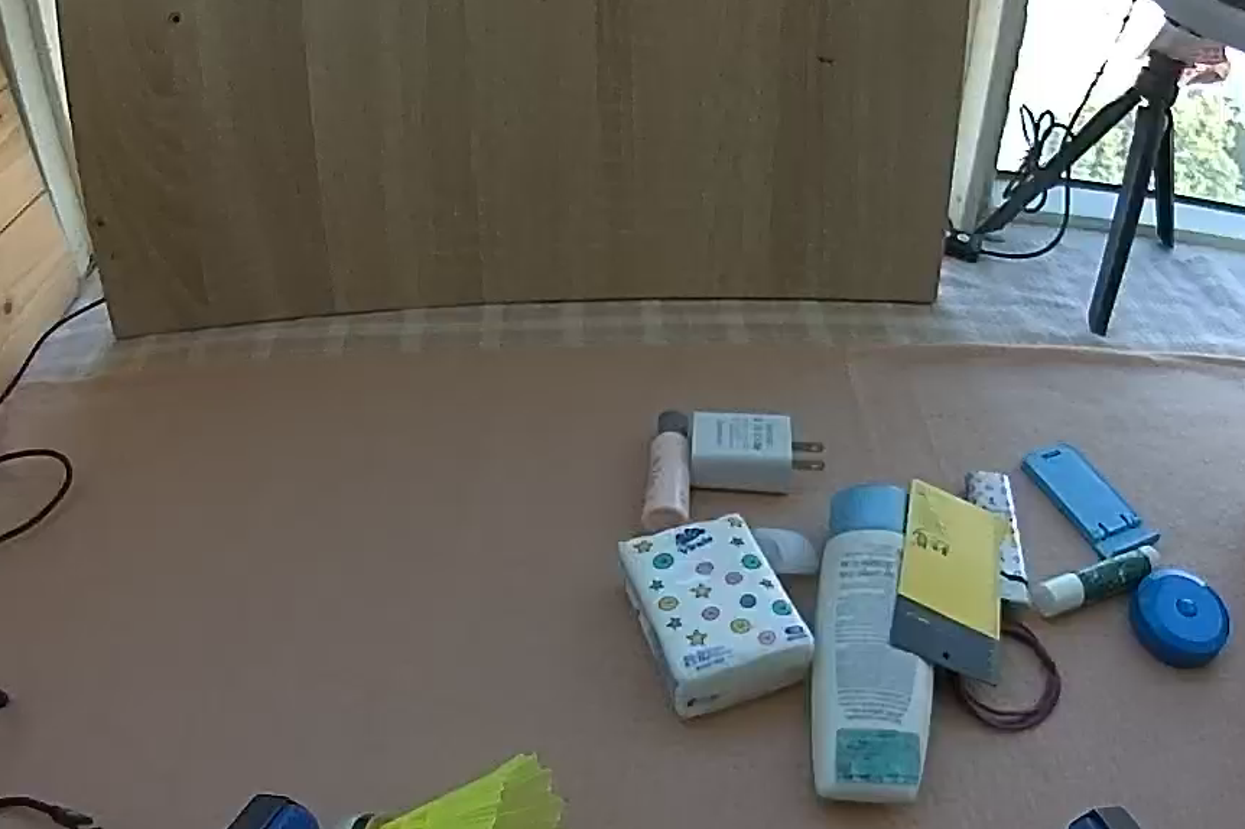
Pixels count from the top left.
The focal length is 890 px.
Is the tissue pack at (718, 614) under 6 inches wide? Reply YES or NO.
YES.
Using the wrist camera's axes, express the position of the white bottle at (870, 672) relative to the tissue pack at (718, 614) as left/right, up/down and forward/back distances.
Right 2.2 inches; down 0.8 inches; back 0.5 inches.
